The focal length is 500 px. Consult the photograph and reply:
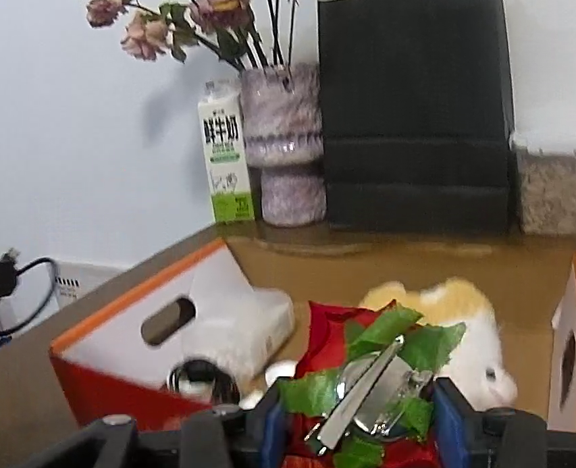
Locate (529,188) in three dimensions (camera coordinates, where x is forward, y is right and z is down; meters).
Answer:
(0.576, 0.298, -0.060)

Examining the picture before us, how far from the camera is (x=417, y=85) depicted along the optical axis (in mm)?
608

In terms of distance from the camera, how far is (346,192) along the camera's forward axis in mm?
700

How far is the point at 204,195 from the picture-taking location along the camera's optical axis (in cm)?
98.9

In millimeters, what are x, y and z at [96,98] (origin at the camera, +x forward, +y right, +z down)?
(1072, -445, -311)

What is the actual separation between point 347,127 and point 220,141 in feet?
0.753

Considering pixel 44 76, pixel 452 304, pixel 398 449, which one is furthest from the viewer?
pixel 44 76

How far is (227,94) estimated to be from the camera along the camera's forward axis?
2.584 ft

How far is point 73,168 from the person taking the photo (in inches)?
46.67

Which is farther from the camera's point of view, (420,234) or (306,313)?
(420,234)

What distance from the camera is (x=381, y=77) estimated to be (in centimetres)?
63.2

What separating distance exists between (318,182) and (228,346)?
17.23 inches

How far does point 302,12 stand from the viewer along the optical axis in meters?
0.762

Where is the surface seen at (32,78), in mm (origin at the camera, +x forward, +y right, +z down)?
(1176, -692, -418)

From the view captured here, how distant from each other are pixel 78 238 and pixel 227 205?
62.9 centimetres

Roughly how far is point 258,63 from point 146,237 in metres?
0.552

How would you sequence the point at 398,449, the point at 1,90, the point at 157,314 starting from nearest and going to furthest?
the point at 398,449 < the point at 157,314 < the point at 1,90

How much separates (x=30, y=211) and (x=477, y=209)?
49.34 inches

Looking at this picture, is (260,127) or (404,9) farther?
(260,127)

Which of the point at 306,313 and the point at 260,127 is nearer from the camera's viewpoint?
the point at 306,313

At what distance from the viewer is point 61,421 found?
0.359m

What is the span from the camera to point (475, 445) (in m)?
0.086

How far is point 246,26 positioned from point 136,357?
0.476 meters
